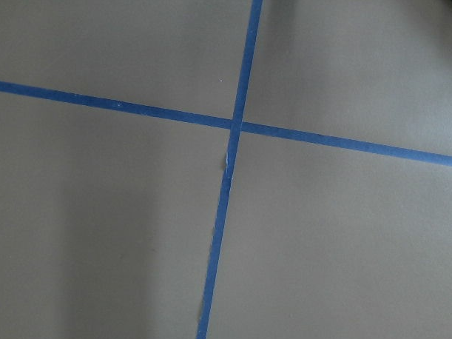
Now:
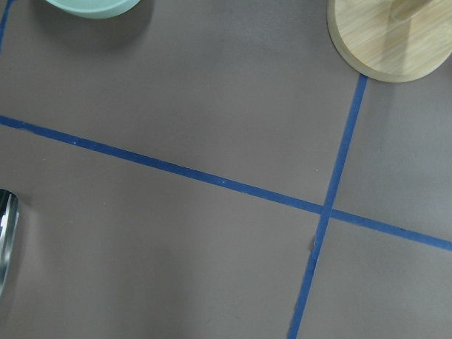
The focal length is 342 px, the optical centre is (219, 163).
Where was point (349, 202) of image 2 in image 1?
[260, 112]
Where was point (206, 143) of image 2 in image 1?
[94, 64]
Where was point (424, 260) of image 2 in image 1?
[346, 166]
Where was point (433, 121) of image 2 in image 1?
[343, 12]
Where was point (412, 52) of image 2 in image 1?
out of view
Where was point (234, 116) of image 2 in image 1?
[121, 30]
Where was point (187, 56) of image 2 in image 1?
out of view
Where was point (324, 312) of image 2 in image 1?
[245, 233]
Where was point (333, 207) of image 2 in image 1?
[243, 120]
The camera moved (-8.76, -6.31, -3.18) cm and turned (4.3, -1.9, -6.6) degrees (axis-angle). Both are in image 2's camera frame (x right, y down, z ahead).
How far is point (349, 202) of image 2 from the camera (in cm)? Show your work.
Same point in image 1: (260, 112)
Lens distortion: small
Corrected for the turn = (260, 112) rotated by (-4.3, 1.9, 6.6) degrees = (275, 143)
Disparity in x = 275 − 349 = -74 px
Pixels from centre = 275 − 219 = 56 px
Depth = (focal length × move right − pixels from centre × move ahead) / disparity = (342 × (-8.76) − 56 × (-3.18)) / (-74) = (-2995.92 − (-178.08)) / (-74) = -2817.84 / (-74) = 38.1 cm
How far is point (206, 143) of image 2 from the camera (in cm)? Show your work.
Same point in image 1: (94, 64)
Lens distortion: small
Corrected for the turn = (94, 64) rotated by (-4.3, 1.9, 6.6) degrees = (119, 80)
Disparity in x = 119 − 206 = -87 px
Pixels from centre = 119 − 219 = -100 px
Depth = (focal length × move right − pixels from centre × move ahead) / disparity = (342 × (-8.76) − (-100) × (-3.18)) / (-87) = (-2995.92 − 318) / (-87) = -3313.92 / (-87) = 38.1 cm
